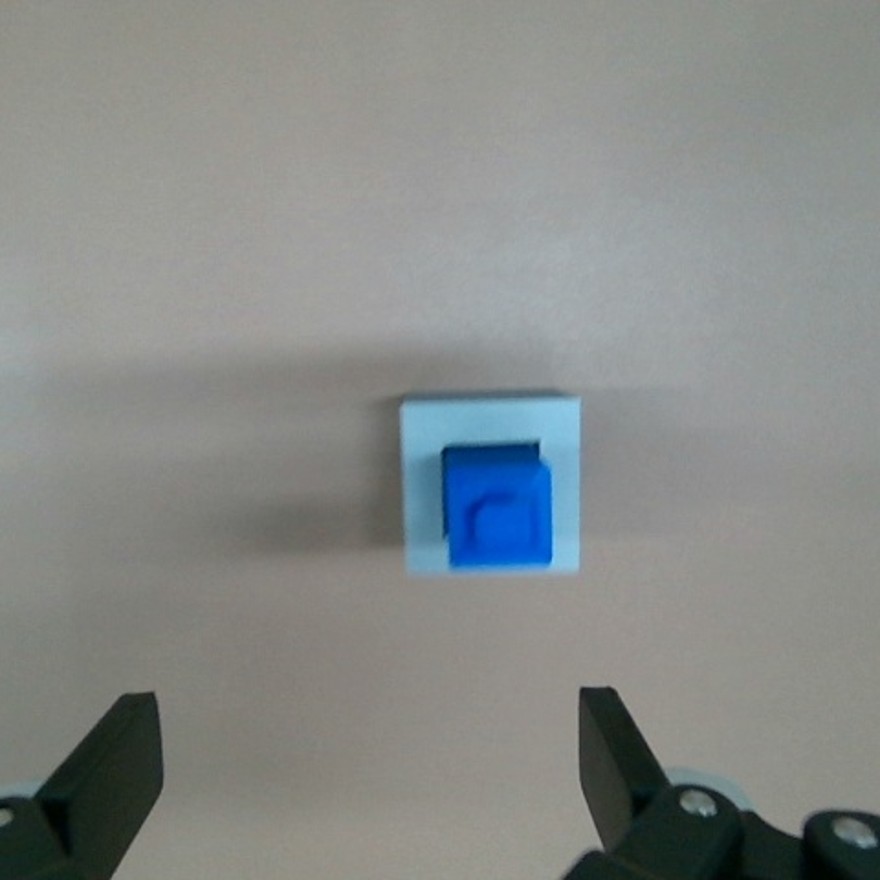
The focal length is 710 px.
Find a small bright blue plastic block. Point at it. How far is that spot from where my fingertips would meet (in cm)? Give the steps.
Where the fingertips would meet: pixel (376, 684), depth ≈ 15.5 cm
Small bright blue plastic block: pixel (495, 484), depth ≈ 32.1 cm
Forward = object depth - fingertip depth = 32.1 - 15.5 = 16.6 cm
Right of the fingertips ≈ 4.4 cm
Down from the fingertips ≈ -3.3 cm
Distance = √(forward² + right² + down²) = √(16.6² + 4.4² + (-3.3)²) = 17.5 cm
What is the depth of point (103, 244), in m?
0.43
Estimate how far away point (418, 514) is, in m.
0.37
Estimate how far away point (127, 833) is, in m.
0.12
